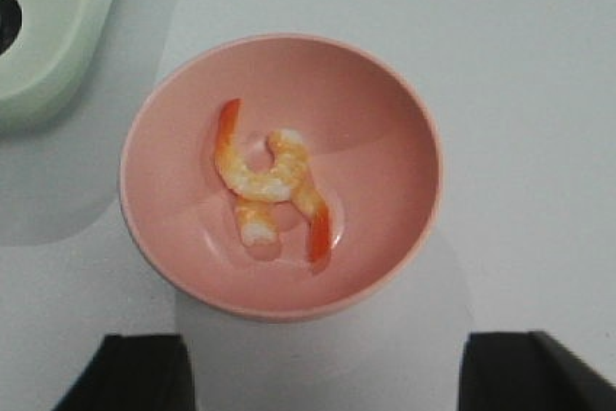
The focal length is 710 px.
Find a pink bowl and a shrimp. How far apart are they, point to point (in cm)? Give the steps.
Pink bowl: at (363, 124), depth: about 33.8 cm
Shrimp: at (263, 186), depth: about 33.4 cm
Offset across the image: about 5.6 cm
Depth offset = 33.8 - 33.4 = 0.4 cm
Straight-line distance = sqrt(offset across the image^2 + depth offset^2) = sqrt(5.6^2 + 0.4^2) = 5.6 cm
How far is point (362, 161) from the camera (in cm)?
34.1
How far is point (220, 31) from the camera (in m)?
0.406
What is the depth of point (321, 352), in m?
0.322
